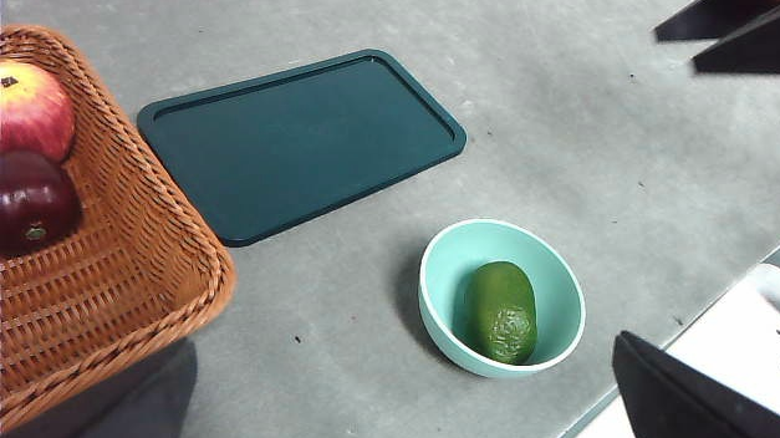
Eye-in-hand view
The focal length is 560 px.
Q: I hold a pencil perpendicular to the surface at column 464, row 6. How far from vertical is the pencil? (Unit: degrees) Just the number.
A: 0
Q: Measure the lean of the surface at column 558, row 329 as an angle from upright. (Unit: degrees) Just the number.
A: 32
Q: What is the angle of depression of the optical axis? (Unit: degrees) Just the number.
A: 50
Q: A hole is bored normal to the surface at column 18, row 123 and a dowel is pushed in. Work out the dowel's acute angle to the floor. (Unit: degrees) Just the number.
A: 43
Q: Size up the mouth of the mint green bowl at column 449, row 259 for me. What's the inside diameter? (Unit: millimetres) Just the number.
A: 114
